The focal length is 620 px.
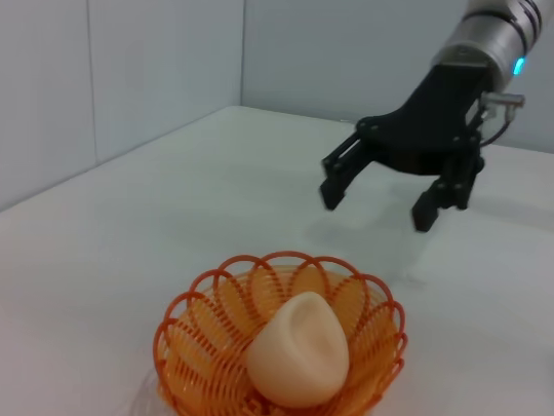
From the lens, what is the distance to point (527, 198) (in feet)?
2.226

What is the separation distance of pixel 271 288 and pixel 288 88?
1.898ft

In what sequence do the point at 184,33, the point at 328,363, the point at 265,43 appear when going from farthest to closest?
the point at 265,43 → the point at 184,33 → the point at 328,363

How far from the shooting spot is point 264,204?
23.91 inches

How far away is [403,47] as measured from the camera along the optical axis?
855 millimetres

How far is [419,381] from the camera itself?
376mm

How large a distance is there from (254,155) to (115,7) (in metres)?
0.225

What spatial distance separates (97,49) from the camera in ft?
2.032

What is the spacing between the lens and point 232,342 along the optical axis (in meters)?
0.370

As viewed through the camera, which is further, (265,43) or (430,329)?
(265,43)

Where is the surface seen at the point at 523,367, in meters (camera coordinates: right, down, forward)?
(0.154, 0.100, 0.398)

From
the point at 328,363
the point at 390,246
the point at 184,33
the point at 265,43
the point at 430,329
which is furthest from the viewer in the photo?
the point at 265,43

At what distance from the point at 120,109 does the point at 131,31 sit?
0.083 meters

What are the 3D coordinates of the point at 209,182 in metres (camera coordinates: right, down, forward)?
(-0.070, -0.027, 0.652)

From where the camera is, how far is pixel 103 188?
2.008 feet

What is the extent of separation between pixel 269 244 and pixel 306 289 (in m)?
0.119

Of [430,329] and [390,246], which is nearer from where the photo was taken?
[430,329]

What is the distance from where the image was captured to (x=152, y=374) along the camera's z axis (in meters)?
0.362

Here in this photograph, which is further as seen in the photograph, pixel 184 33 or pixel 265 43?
pixel 265 43

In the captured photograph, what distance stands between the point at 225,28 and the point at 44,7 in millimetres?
343

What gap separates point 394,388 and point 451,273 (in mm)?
165

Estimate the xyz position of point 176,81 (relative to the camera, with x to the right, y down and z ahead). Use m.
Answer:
(-0.124, -0.156, 0.772)

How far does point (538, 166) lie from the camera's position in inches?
30.80
